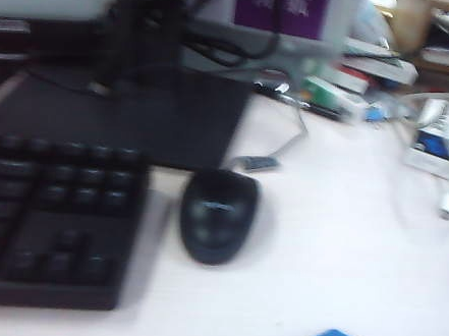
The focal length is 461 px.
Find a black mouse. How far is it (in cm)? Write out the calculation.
Position in the image: (218, 214)
Edge pixels: (181, 205), (250, 228)
Size in pixels = √((250 - 181)² + (228 - 205)²) = 73 px
Physical size ≈ 5.4 cm
Depth = focal length · physical size / size in pixels = 461 · 5.4 / 73 = 34.1 cm
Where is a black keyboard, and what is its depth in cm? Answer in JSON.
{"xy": [45, 229], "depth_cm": 30.0}
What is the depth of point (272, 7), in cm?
55.8
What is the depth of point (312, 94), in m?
0.608
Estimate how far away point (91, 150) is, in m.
0.357
